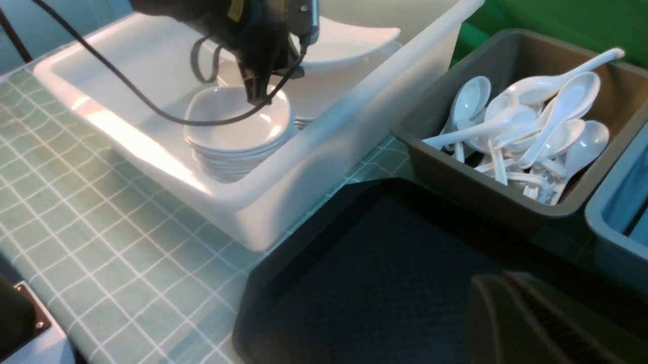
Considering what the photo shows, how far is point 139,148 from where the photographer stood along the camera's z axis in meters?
0.493

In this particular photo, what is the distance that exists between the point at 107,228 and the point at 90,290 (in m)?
0.094

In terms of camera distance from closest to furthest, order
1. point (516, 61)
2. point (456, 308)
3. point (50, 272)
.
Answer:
point (456, 308) < point (50, 272) < point (516, 61)

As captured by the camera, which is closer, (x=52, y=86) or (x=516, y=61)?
(x=52, y=86)

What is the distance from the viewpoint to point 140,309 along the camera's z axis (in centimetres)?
52.5

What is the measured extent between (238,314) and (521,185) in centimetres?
34.7

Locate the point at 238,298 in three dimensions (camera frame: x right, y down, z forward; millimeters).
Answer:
(-108, 123, 523)

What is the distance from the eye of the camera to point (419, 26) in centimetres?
76.1

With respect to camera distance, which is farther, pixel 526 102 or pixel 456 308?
pixel 526 102

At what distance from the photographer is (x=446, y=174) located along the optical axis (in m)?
0.546

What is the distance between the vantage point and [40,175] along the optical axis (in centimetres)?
69.5

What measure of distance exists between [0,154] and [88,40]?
0.262 meters

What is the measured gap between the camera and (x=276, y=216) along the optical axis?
0.525 meters

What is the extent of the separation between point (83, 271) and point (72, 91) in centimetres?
22.5

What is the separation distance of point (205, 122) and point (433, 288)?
0.336 metres

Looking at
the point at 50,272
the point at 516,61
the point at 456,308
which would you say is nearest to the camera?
the point at 456,308

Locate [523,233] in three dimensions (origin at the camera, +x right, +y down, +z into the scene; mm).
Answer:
(222, 51, 537)

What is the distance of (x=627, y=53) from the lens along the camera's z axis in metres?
0.614

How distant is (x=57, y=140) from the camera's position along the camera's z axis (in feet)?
2.458

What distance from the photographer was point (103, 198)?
0.649 meters

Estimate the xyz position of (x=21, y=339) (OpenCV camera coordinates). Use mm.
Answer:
(-321, 154, 473)

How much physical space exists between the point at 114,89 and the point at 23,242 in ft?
0.817

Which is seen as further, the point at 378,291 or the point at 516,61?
the point at 516,61
